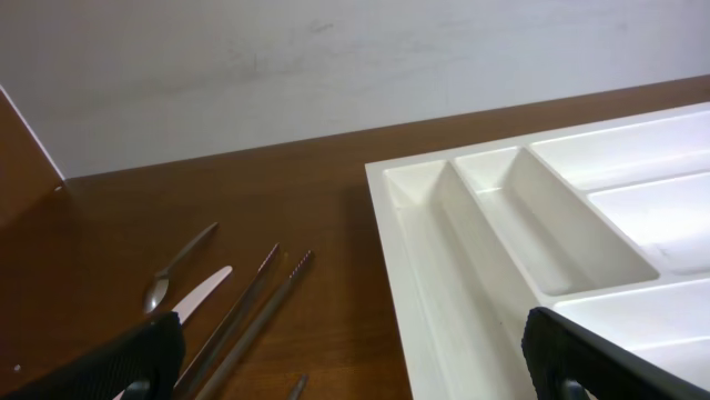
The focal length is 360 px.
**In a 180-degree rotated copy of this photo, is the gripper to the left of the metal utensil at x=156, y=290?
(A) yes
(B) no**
(A) yes

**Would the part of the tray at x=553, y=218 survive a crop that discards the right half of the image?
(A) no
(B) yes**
(A) no

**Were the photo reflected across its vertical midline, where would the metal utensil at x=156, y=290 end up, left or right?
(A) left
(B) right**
(B) right

